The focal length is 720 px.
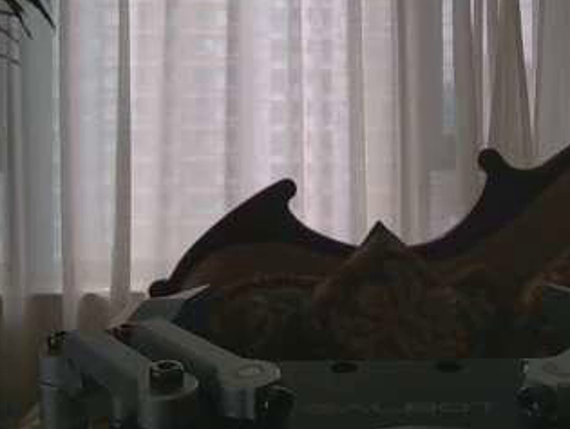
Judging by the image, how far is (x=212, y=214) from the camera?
7.926 ft

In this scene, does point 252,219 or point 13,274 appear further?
point 13,274

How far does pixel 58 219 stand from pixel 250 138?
0.684 metres

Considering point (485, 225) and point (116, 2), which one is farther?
point (116, 2)

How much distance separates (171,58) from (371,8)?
27.48 inches

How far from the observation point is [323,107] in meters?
2.390

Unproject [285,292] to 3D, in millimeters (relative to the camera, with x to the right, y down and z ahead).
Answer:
(1, 167, 1599)

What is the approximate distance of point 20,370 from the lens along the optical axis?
247.6 cm

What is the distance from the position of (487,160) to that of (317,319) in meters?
0.674

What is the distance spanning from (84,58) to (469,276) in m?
1.444

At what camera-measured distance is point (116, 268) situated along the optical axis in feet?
7.948

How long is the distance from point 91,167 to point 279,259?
93.0cm

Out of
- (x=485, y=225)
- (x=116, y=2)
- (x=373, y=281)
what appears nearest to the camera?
(x=373, y=281)

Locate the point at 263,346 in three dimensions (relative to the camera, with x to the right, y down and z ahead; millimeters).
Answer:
(-44, 274, 1546)

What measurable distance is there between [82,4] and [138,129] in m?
0.450

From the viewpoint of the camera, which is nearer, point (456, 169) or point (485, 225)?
point (485, 225)

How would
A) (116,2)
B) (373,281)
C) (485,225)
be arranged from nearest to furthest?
1. (373,281)
2. (485,225)
3. (116,2)

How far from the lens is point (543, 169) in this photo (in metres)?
1.865

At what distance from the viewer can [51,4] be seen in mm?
2260

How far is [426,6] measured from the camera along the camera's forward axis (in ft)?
7.738

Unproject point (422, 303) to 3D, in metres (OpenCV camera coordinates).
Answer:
(0.291, 0.185, 1.515)

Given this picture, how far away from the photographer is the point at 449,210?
2440 mm

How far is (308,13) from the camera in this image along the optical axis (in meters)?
2.354
